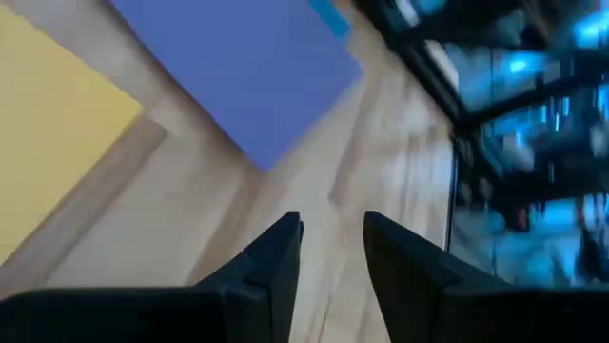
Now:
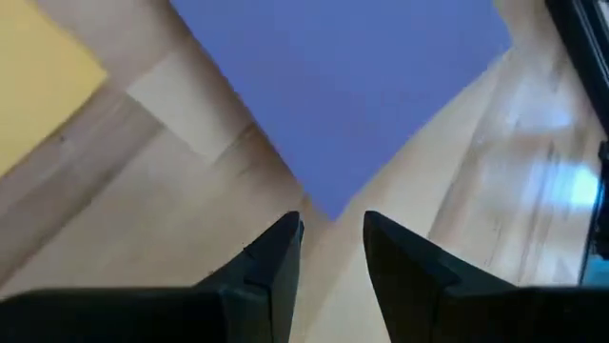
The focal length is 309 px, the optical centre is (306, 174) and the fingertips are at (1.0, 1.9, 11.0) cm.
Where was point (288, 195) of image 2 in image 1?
[239, 165]
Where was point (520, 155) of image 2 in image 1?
[388, 147]
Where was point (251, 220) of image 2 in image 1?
[220, 180]
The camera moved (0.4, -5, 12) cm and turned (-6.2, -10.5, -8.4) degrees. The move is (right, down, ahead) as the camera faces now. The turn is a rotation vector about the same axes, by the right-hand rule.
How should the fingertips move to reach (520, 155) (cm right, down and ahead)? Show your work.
Same point in image 1: (388, 147)
Lens distortion: small
With the camera's turn undone = (388, 147) rotated by (6.2, 10.5, 8.4) degrees = (460, 128)
Shift in x = 460 − 520 = -60 px
Pixels from centre = 460 − 306 = 154 px
Depth = (focal length × move right − pixels from centre × move ahead) / shift = (309 × 0.4 − 154 × 12) / (-60) = (123.6 − 1848) / (-60) = -1724.4 / (-60) = 28.7 cm
Right of the camera ≈ 20.1 cm
Down from the camera ≈ -1.8 cm
Offset = (right, down, depth) − fingertips = (20.1, -1.8, 28.7) − (1.0, 1.9, 11.0) = (19.1, -3.7, 17.7) cm
Is that point where the fingertips would close? no
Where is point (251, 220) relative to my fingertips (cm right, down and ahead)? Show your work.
Same point in image 1: (220, 180)
Lens distortion: small
With the camera's turn undone = (220, 180) rotated by (6.2, 10.5, 8.4) degrees = (281, 139)
Shift in y = 139 − 220 = -81 px
Pixels from centre = 139 − 174 = -35 px
Depth = (focal length × move down − pixels from centre × move ahead) / shift = (309 × (-5) − (-35) × 12) / (-81) = (-1545 − (-420)) / (-81) = -1125 / (-81) = 13.9 cm
Right of the camera = (x − centre x) × depth / focal length = (251 − 306) × 13.9 / 309 = -2.5 cm
Down from the camera = (y − centre y) × depth / focal length = (220 − 174) × 13.9 / 309 = 2.1 cm
Offset = (right, down, depth) − fingertips = (-2.5, 2.1, 13.9) − (1.0, 1.9, 11.0) = (-3.5, 0.2, 2.9) cm
Is that point where the fingertips would close? no
